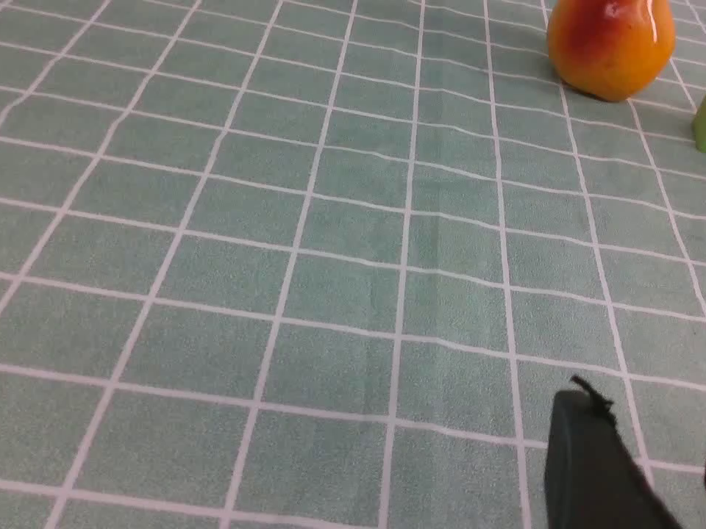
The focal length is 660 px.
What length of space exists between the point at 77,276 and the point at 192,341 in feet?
0.17

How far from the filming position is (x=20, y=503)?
198 mm

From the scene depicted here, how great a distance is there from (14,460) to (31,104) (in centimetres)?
19.3

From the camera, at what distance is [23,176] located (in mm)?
297

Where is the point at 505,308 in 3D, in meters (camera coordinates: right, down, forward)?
(0.066, 0.019, 0.283)

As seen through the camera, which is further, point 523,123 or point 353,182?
point 523,123

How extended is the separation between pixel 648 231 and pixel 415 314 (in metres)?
0.15

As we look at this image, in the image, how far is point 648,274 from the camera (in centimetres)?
31.3

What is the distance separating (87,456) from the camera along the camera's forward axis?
21.1cm

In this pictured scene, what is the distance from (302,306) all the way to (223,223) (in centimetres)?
5.7

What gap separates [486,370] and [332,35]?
0.27 metres

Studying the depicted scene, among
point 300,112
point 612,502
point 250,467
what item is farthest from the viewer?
point 300,112

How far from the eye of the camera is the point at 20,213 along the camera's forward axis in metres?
0.28

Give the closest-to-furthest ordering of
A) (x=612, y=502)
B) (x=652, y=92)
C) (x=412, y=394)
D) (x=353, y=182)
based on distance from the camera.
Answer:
(x=612, y=502) < (x=412, y=394) < (x=353, y=182) < (x=652, y=92)

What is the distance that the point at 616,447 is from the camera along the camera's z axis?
0.09m

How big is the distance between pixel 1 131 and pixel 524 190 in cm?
25.2

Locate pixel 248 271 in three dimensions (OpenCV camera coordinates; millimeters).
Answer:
(-43, 3, 276)

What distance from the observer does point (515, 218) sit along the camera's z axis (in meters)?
0.33

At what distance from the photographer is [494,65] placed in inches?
17.26

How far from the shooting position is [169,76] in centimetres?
37.0

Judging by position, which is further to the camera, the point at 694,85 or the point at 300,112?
the point at 694,85

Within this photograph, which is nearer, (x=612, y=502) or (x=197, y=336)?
(x=612, y=502)

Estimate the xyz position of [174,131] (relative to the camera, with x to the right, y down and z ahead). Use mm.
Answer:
(-87, -65, 336)
